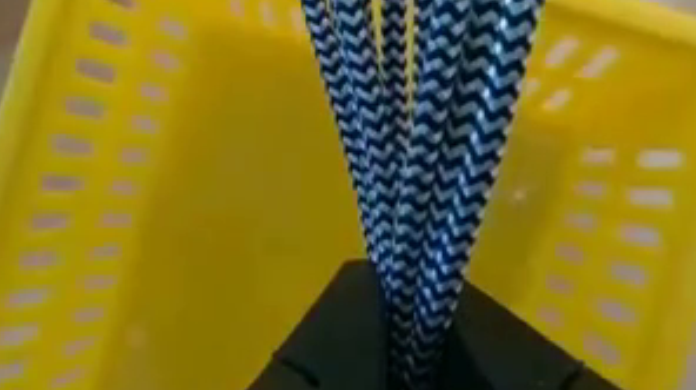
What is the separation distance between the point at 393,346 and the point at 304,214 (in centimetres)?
8.9

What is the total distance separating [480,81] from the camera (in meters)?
0.078

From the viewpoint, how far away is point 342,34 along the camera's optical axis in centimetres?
8.6

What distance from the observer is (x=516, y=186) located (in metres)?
0.169

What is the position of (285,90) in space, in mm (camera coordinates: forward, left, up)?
(173, 14, 24)

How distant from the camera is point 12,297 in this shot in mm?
131

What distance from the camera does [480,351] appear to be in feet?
0.262

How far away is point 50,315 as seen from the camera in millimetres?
146

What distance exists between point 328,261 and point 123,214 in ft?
0.152

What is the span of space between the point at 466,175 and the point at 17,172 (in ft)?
0.254

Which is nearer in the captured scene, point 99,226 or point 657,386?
point 657,386

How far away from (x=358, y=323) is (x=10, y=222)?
69mm

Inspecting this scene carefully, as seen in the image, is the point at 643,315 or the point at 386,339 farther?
the point at 643,315

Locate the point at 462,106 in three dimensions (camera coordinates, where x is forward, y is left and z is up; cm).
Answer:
(8.0, -1.2, 0.9)

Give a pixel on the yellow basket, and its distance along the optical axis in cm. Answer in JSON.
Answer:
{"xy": [175, 186], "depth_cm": 17.3}

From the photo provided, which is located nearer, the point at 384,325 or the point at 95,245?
the point at 384,325

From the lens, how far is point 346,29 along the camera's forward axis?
0.282ft

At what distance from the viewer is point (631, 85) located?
0.428ft
